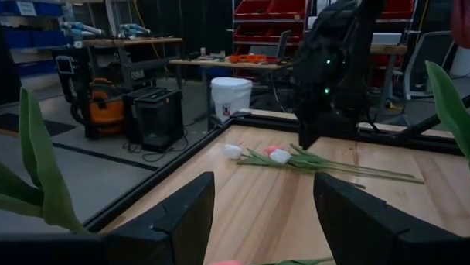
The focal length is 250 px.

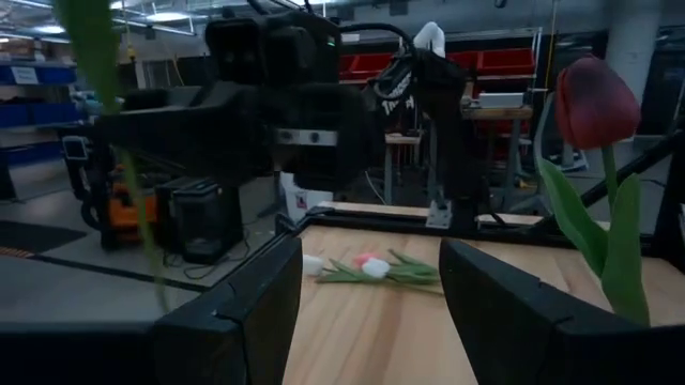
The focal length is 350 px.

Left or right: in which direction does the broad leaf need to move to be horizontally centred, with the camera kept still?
left
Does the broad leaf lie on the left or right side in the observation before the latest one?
right
